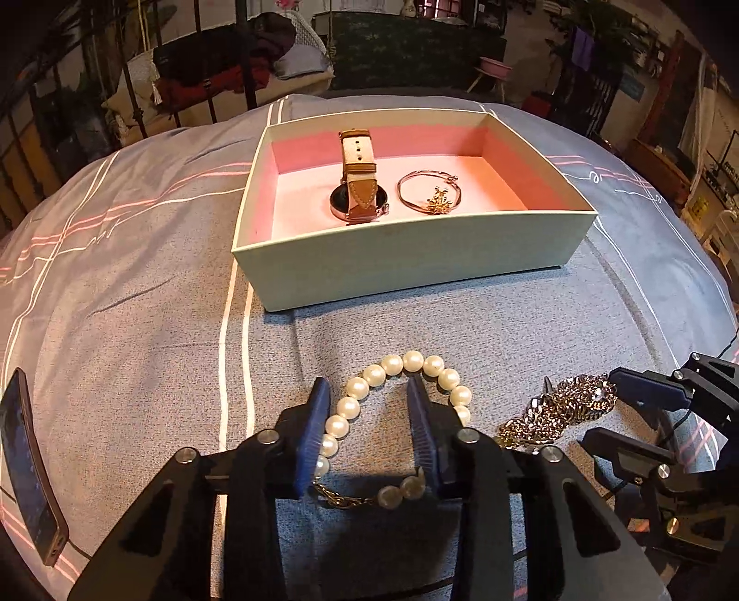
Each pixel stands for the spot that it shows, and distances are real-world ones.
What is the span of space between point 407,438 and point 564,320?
0.116 metres

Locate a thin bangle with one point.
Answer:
(429, 196)

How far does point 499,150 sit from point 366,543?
0.933 feet

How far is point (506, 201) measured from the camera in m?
0.198

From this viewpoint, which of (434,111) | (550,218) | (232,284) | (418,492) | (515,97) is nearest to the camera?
(418,492)

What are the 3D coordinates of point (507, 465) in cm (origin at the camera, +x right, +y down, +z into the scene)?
(3.9, 4.4, 6.5)

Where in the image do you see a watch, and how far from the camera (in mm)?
(359,185), 145 mm

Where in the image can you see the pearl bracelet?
[397,416]

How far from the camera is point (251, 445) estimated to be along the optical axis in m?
0.071

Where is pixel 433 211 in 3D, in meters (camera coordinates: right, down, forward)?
(0.045, -0.069, 0.185)

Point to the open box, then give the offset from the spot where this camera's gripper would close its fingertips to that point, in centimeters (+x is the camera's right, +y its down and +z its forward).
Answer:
[406,264], offset (1.8, -5.7, 0.3)

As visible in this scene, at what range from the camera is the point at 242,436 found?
10.8 cm

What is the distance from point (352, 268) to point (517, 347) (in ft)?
0.302

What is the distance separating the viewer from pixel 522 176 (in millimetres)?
185

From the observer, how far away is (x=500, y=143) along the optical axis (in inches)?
7.72

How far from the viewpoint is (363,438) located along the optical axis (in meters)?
0.109

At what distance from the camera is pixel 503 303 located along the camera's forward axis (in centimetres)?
14.6

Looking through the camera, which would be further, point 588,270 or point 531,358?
point 588,270

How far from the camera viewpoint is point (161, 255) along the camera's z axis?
0.167m

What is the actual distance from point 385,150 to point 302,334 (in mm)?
180

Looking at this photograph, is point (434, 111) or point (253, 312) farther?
point (434, 111)
